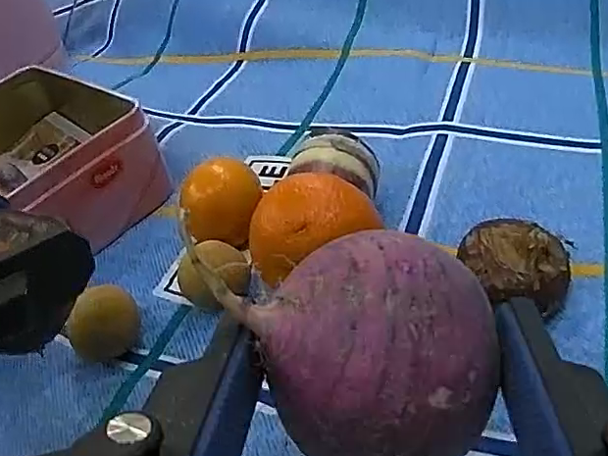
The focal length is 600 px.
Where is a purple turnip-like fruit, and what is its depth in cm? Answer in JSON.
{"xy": [389, 360], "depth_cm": 9.4}
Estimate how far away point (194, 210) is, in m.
0.233
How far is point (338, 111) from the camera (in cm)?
32.5
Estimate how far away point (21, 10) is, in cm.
42.0
